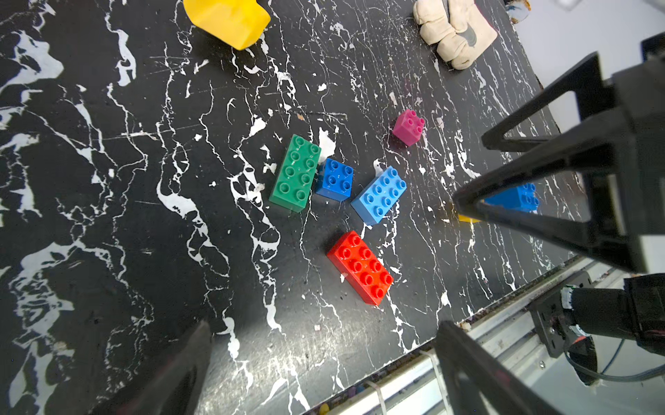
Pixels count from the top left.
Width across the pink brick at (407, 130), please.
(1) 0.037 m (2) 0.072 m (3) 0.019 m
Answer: (1) 0.037 m
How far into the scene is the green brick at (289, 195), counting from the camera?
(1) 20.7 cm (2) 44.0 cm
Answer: (1) 20.7 cm
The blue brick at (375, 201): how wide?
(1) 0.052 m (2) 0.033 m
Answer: (2) 0.033 m
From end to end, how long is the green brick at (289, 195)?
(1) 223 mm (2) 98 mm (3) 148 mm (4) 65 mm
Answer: (4) 65 mm
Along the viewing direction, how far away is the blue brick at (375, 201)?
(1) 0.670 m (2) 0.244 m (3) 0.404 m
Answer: (2) 0.244 m
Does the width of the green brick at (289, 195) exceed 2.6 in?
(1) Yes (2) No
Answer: (2) No
